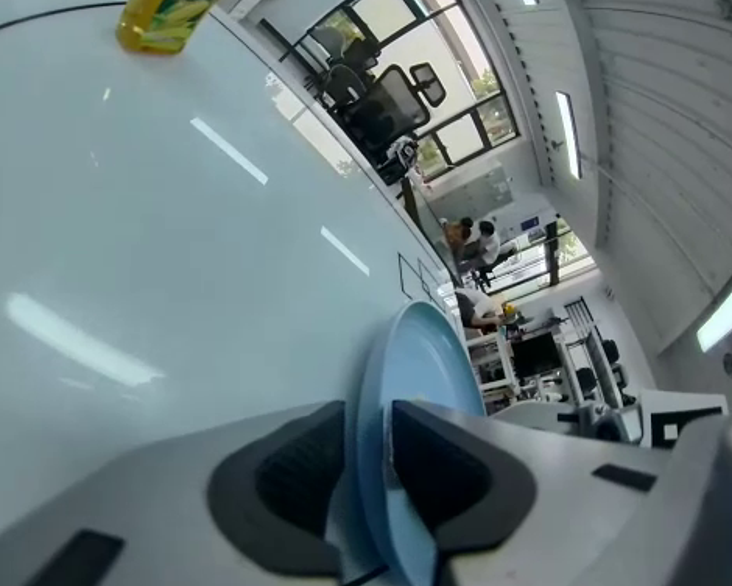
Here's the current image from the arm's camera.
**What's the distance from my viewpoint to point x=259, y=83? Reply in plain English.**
That's 7.2 in.

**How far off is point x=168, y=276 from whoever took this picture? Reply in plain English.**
Somewhere near 3.2 in.

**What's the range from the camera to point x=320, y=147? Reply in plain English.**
Its depth is about 9.6 in.

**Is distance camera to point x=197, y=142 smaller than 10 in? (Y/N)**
Y

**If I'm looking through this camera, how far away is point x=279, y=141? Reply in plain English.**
That's 7.2 in.

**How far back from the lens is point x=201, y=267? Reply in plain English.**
Somewhere near 3.8 in.

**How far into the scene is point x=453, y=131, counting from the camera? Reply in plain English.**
It's roughly 147.1 in from the lens.

